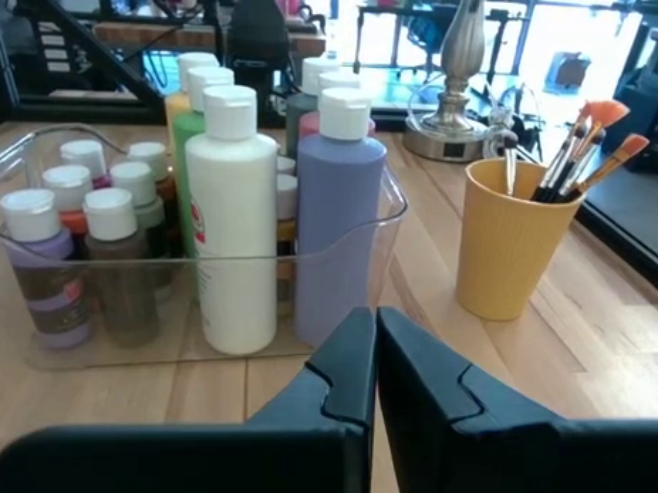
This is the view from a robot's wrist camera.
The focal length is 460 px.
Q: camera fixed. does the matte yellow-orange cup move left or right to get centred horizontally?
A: left
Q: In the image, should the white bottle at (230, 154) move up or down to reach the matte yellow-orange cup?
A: down
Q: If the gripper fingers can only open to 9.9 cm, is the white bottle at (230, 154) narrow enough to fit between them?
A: yes
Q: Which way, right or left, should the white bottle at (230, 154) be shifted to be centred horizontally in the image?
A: right
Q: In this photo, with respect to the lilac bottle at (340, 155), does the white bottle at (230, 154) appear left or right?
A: left
